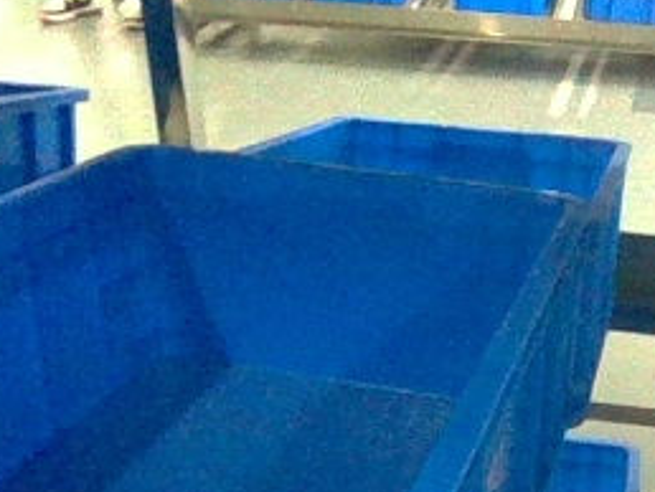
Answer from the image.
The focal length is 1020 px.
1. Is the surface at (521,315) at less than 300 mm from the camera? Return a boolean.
false
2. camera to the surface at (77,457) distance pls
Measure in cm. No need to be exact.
67 cm
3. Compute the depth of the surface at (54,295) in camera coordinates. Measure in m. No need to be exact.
0.67 m
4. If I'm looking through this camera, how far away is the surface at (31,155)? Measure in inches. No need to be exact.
48 in
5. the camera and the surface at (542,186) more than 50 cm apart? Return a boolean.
true
